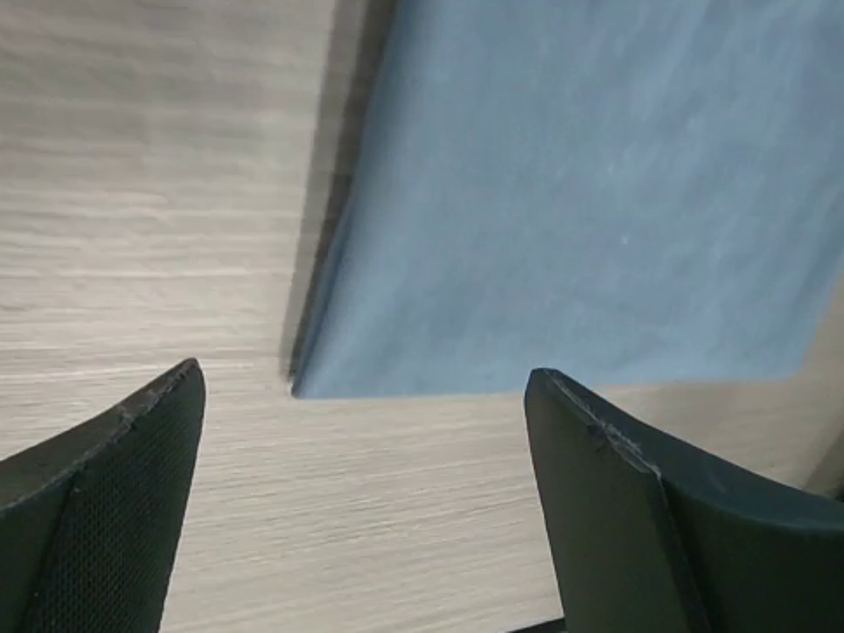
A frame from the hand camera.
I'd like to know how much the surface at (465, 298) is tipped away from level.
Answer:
About 3°
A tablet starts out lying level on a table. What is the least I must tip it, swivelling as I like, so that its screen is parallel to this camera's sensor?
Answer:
About 44°
